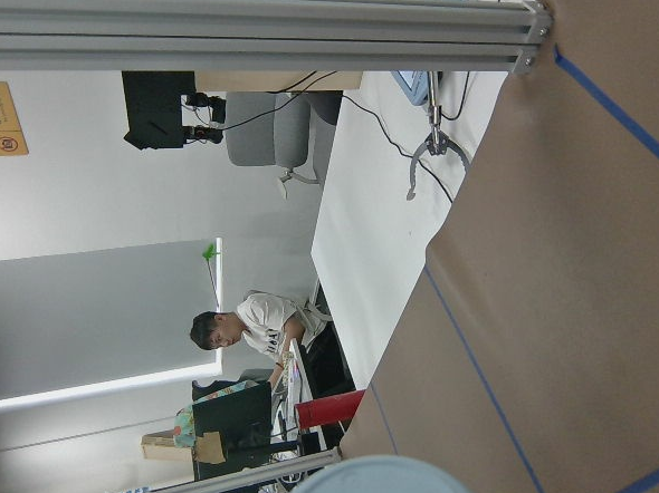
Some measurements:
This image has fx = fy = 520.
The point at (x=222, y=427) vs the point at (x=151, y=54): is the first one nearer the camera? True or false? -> false
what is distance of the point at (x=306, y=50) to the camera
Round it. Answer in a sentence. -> I'd say 0.46 m.
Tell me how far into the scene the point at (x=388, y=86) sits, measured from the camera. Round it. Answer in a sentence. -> The point at (x=388, y=86) sits about 1.11 m away.
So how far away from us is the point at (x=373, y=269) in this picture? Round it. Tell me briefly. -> Close to 1.33 m.
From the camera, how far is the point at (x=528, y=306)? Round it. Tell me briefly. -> Estimated at 0.61 m.
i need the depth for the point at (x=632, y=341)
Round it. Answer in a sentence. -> It's roughly 0.47 m from the lens.
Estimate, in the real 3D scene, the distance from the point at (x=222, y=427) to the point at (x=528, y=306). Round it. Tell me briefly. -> Around 1.80 m.
